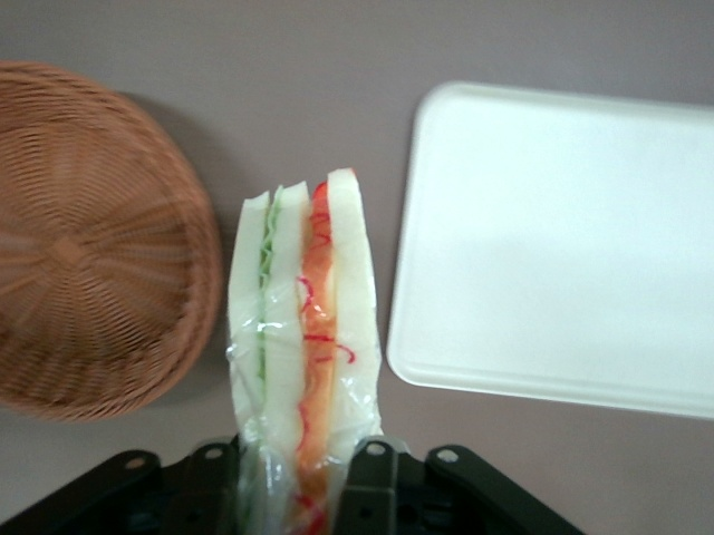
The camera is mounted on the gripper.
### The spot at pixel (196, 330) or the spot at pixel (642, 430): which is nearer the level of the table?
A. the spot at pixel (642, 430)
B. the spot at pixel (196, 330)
A

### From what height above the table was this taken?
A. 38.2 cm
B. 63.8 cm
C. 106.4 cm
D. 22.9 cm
A

